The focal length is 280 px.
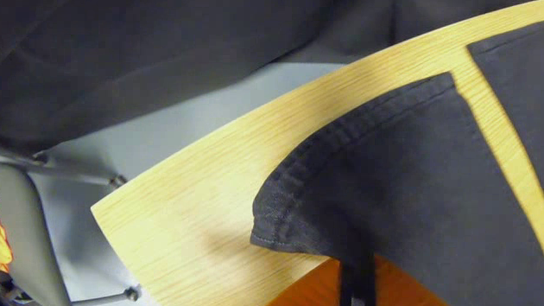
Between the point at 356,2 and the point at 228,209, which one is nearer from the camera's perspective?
the point at 228,209

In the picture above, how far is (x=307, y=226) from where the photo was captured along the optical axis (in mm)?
155

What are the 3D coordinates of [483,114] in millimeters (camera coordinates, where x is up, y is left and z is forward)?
(36, -170, 175)

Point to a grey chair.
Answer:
[28, 233]

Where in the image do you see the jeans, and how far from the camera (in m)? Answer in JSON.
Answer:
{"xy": [464, 199], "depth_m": 0.163}

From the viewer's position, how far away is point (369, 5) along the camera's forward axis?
71.6cm

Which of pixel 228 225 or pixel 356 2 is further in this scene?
pixel 356 2

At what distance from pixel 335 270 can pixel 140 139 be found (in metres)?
1.086

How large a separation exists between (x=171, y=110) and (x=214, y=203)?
0.954 metres

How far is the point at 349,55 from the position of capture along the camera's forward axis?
0.958 m

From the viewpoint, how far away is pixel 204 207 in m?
0.170

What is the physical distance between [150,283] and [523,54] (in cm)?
41.2

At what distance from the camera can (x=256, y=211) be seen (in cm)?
16.5

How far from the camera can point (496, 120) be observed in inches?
6.87

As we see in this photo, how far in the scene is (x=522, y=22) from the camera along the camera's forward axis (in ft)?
0.624

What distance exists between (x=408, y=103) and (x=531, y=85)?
16.4 cm

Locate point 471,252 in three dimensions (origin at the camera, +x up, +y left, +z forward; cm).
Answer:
(-9.0, -14.1, 15.5)

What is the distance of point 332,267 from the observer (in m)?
0.120

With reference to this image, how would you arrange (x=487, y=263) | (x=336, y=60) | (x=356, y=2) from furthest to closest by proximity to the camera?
(x=336, y=60) > (x=356, y=2) > (x=487, y=263)

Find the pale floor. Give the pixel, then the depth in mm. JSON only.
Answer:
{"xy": [153, 147], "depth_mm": 1033}
